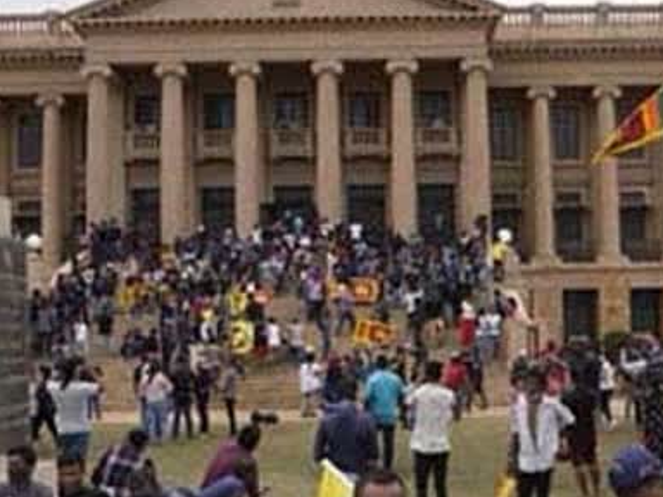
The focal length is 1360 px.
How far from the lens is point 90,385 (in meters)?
18.5

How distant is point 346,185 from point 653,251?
13151 millimetres

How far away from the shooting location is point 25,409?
11233 mm

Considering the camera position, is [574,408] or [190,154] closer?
[574,408]

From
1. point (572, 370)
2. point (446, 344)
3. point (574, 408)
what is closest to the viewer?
point (574, 408)

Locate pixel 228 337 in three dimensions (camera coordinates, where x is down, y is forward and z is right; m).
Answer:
(2.19, 33.43, -2.54)

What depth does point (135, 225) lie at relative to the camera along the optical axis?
183ft

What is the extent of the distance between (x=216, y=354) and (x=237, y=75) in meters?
26.5

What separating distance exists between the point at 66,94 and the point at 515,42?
19023 millimetres

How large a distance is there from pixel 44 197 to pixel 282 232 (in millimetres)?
15853

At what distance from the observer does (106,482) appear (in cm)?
995

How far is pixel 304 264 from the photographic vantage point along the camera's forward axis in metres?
39.8

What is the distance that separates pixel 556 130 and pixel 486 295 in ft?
77.2

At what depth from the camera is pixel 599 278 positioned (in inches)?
2235

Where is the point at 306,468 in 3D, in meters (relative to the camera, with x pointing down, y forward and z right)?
(3.22, 19.78, -0.36)

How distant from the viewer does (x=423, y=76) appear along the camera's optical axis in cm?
5754

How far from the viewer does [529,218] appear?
58930 millimetres

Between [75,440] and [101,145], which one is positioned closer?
[75,440]

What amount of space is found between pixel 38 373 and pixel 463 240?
2199cm

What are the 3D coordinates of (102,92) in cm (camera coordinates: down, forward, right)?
(-620, 5381, -907)

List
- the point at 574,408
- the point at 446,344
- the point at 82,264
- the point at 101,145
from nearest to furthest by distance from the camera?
the point at 574,408
the point at 446,344
the point at 82,264
the point at 101,145

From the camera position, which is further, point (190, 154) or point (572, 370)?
point (190, 154)

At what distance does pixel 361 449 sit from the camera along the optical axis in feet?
43.3
